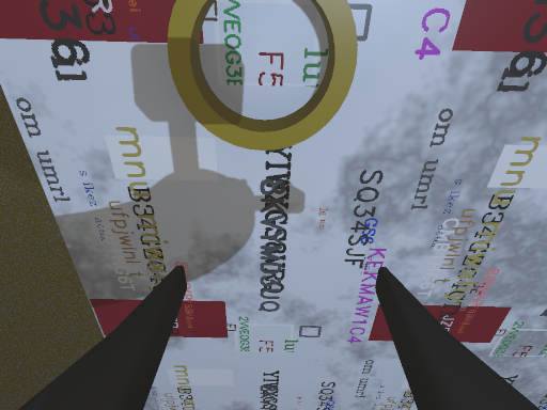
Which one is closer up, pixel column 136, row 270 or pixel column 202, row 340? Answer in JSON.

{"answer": "pixel column 136, row 270"}

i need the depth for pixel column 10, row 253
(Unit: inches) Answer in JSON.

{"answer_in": 56.9}

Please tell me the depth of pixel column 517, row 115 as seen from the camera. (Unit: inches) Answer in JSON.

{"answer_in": 8.1}

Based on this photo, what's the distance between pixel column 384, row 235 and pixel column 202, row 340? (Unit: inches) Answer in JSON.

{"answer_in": 8.4}

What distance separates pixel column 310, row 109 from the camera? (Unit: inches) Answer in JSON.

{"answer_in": 7.3}

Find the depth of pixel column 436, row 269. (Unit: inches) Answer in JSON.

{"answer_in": 10.9}

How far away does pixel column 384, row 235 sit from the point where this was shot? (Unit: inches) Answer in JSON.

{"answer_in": 10.1}

